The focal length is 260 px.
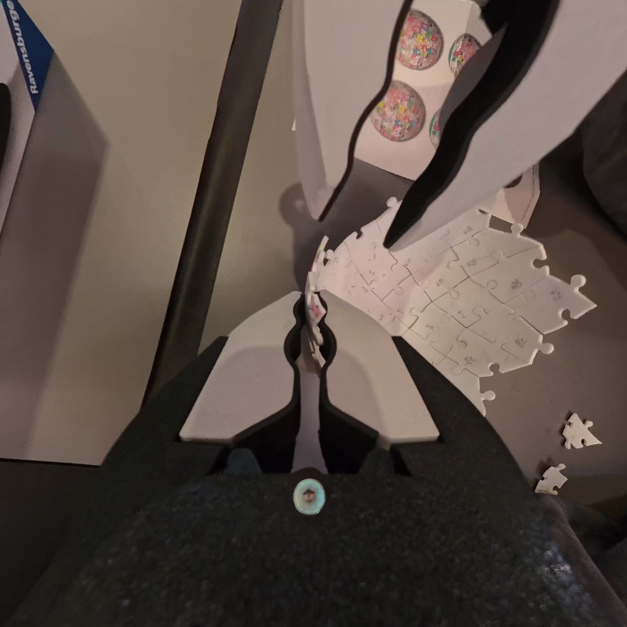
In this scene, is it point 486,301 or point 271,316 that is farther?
point 486,301

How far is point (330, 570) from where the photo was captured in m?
0.041

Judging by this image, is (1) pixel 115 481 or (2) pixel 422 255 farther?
(2) pixel 422 255

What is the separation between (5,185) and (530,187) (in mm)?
363

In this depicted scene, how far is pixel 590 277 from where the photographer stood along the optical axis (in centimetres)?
24.6

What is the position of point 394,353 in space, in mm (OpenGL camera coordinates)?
(27, -13, -88)

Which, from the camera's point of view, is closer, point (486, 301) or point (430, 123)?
point (486, 301)

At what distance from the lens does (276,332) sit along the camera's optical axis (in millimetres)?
97

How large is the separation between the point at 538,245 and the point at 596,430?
0.239 metres

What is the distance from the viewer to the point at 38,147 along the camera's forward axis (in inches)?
5.73

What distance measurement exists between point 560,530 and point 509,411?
0.264ft

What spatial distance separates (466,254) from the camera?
161mm

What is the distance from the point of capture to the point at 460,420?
2.63 inches

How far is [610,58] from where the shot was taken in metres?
0.057

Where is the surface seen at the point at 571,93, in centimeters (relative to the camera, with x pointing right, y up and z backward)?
(6.1, 5.2, -6.2)

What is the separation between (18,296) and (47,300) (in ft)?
0.043

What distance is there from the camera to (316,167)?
8.0 centimetres

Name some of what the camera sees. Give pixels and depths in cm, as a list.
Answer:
- dark bar [220,169]: 16.9 cm
- puzzle ball [458,305]: 17.2 cm
